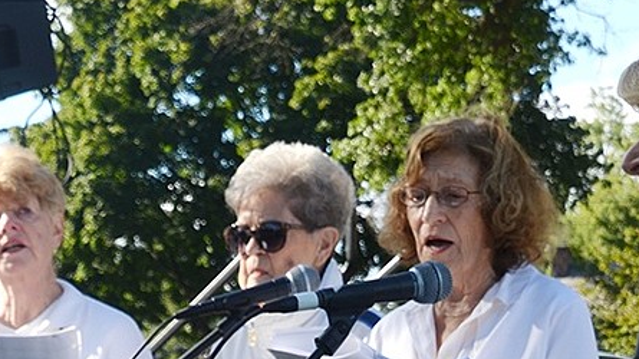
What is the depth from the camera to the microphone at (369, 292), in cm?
258.2
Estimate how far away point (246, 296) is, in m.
2.691
